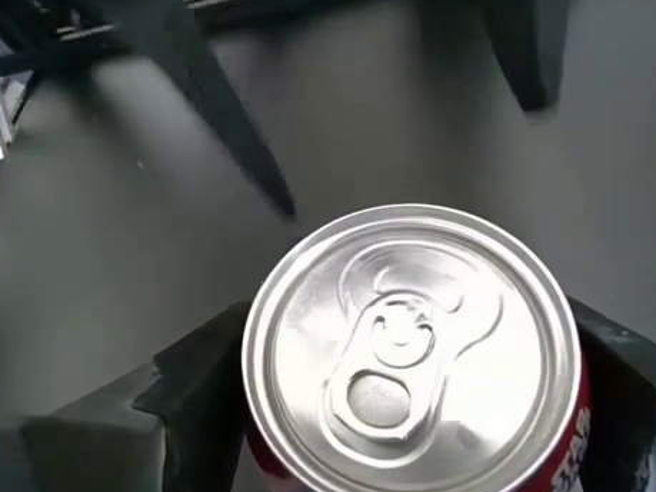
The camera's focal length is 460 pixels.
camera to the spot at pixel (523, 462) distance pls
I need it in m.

0.062 meters

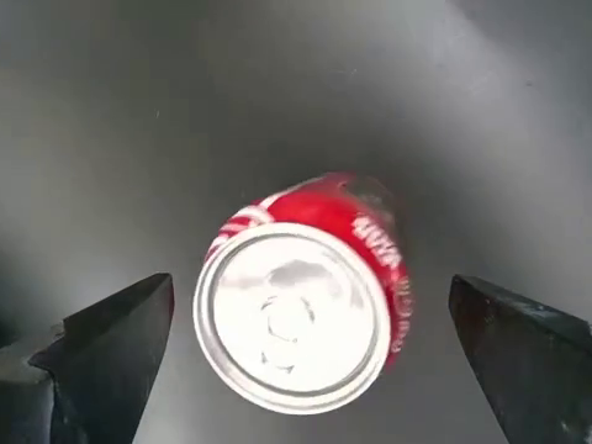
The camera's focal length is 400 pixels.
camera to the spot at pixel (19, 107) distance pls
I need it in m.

0.265 meters

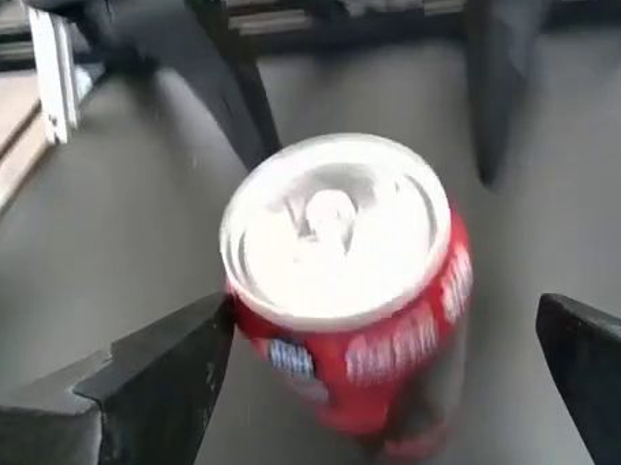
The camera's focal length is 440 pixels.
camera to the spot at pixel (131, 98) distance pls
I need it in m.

0.410 meters

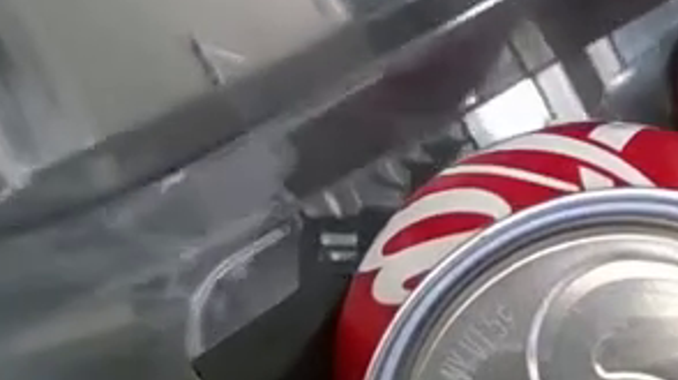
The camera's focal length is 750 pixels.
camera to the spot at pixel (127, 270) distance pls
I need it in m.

0.237 meters

